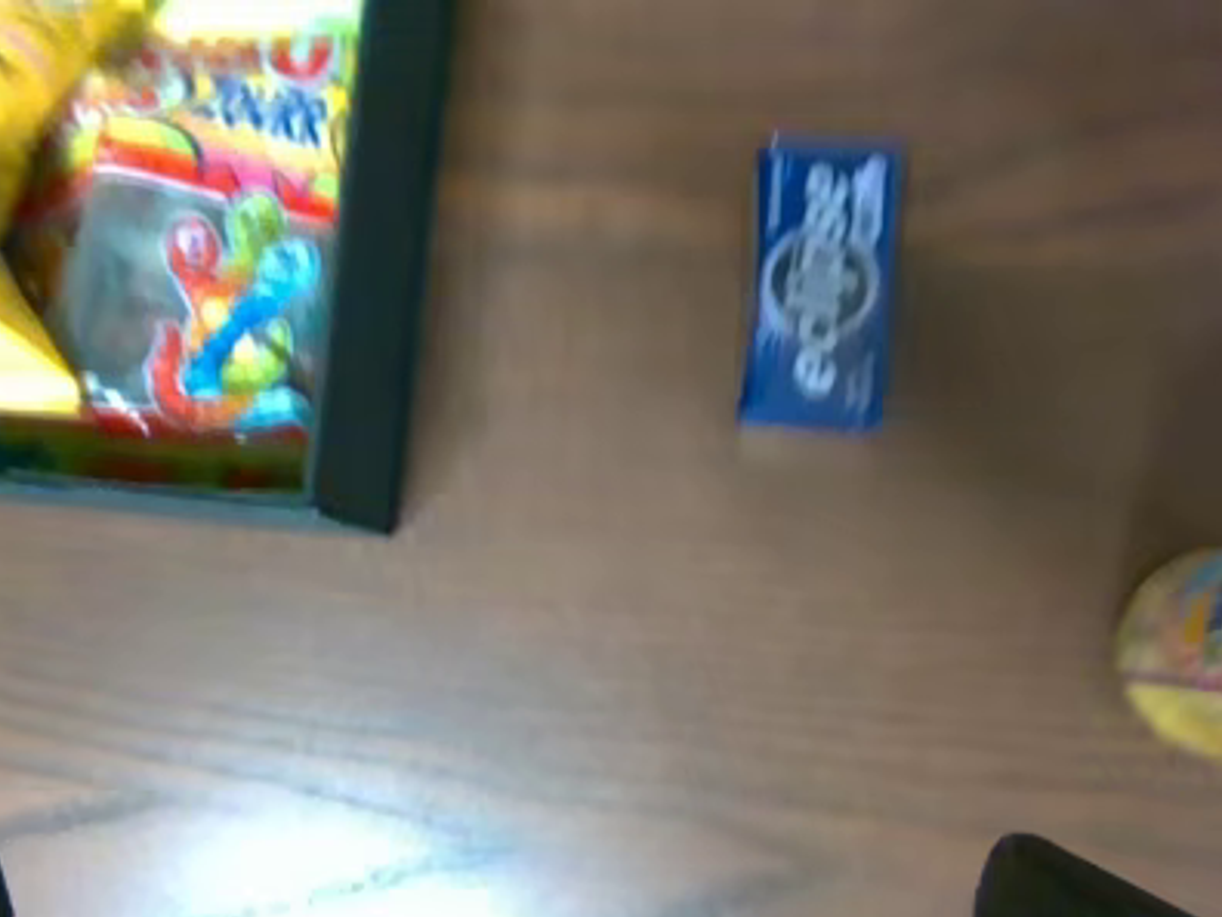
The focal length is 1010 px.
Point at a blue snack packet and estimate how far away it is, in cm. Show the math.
Position in the image: (828, 186)
Endpoints: (813, 426), (832, 145)
Size in the image = √((832 − 813)² + (426 − 145)²) = 282 px
Actual size ≈ 7.7 cm
Depth = focal length × actual size / size in the image = 1010 × 7.7 / 282 = 27.6 cm
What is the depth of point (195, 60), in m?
0.288
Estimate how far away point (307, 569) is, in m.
0.308
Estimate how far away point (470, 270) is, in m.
0.307
